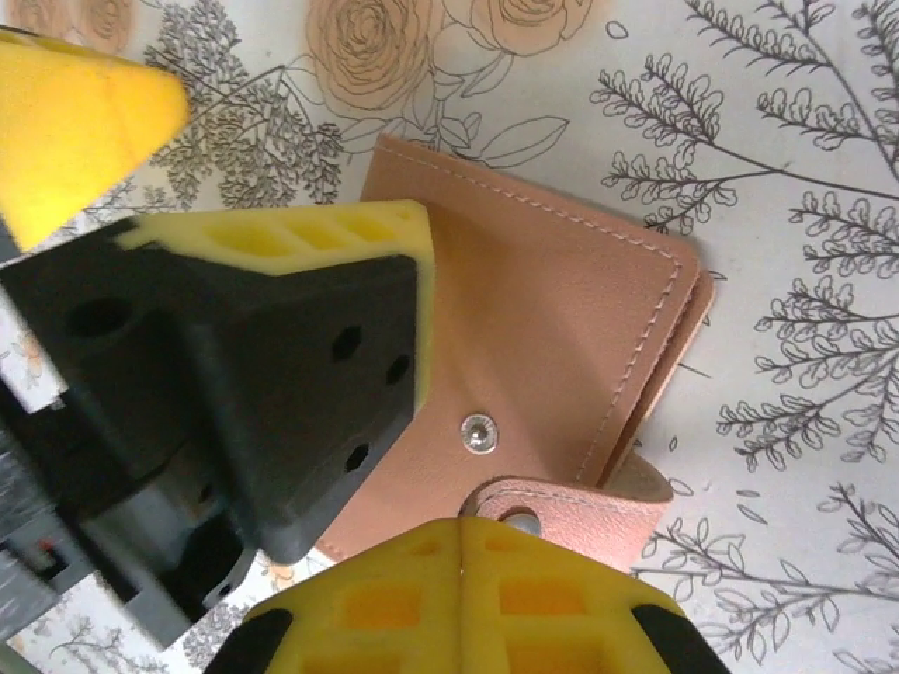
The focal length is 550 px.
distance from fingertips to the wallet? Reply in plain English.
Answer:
Close to 5.0 centimeters.
